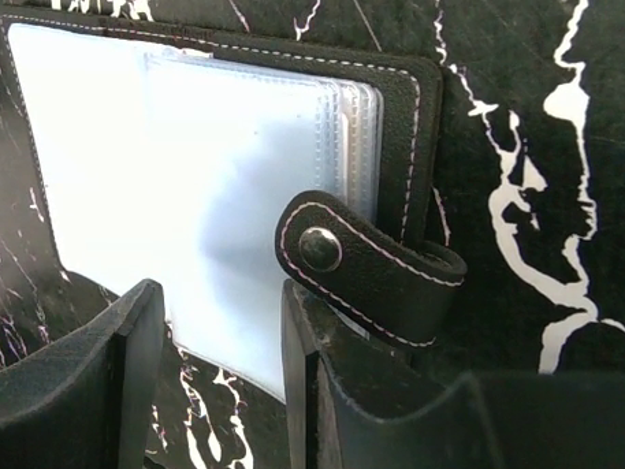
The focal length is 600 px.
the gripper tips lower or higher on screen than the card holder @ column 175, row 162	lower
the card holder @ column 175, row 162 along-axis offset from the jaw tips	0.036m
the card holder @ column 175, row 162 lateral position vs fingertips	left 0.012m
